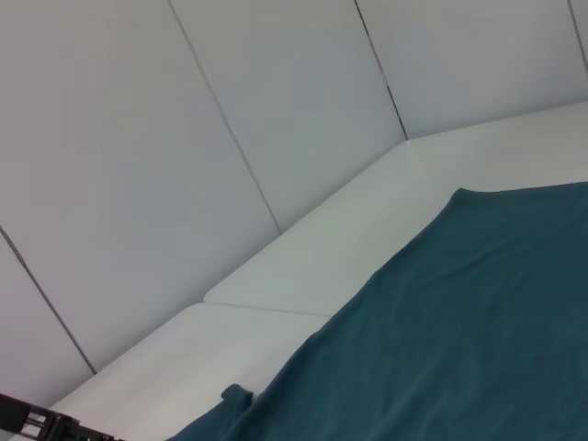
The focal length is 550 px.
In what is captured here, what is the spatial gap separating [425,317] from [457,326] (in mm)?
42

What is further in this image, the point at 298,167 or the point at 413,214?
the point at 298,167

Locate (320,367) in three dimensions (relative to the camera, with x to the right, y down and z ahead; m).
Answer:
(0.020, 0.139, 0.540)

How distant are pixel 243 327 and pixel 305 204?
0.392 metres

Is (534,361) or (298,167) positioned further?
(298,167)

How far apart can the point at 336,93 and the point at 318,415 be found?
0.751 meters

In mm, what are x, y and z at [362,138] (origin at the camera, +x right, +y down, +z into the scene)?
(129, -174, 1140)

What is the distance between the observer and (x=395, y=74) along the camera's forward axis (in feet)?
3.730

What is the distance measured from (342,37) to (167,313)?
0.623 meters

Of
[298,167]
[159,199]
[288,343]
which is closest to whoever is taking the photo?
[288,343]

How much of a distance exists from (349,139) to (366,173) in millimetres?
76

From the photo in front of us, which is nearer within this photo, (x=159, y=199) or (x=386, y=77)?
(x=159, y=199)

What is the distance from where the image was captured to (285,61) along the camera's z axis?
1.017 m

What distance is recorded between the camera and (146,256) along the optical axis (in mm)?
864

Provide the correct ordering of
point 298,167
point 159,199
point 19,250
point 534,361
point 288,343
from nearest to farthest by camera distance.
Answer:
1. point 534,361
2. point 288,343
3. point 19,250
4. point 159,199
5. point 298,167

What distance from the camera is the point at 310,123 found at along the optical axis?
1059mm

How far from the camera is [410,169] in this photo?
3.275 ft

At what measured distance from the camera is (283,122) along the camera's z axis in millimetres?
1020

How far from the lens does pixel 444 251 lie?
643 millimetres

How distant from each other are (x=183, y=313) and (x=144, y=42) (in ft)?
1.373

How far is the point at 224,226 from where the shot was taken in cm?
95.0

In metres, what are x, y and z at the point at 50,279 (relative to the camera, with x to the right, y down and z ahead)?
(-0.345, 0.079, 0.780)

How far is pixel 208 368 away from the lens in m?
0.653
